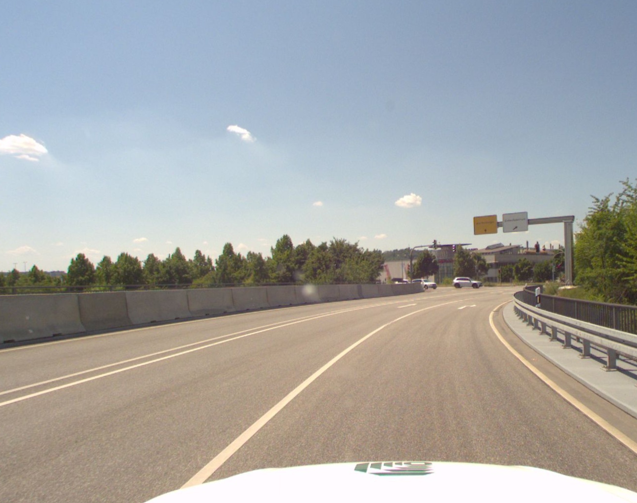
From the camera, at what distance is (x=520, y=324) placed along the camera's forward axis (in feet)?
49.5

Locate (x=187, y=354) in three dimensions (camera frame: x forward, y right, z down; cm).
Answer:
(1064, -273, 222)

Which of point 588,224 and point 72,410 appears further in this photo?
point 588,224

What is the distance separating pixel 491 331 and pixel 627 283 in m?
23.7

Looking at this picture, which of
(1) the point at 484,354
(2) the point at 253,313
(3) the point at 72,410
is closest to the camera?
(3) the point at 72,410

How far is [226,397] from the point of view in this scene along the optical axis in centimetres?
662

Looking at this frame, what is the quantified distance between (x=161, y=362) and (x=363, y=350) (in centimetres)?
419

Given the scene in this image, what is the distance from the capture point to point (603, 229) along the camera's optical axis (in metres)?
33.9

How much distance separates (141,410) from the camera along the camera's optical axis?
604 centimetres

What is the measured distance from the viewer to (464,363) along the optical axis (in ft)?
28.7

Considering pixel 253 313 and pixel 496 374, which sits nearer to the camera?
pixel 496 374

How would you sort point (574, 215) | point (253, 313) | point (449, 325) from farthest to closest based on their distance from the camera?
point (574, 215) → point (253, 313) → point (449, 325)

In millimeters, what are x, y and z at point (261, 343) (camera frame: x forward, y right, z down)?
(12517, -1397, 2365)

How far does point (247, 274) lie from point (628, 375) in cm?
6957

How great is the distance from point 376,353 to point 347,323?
794 centimetres

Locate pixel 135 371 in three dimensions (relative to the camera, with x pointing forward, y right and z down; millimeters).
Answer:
(8888, -3159, 2128)

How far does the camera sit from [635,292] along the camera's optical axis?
31.5 meters

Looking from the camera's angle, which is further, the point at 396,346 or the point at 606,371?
the point at 396,346

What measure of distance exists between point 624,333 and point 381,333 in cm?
848

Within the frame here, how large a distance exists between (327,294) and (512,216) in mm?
25623

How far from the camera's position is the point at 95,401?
21.7 ft

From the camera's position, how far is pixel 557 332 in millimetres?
10840

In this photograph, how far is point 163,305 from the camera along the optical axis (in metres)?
18.5
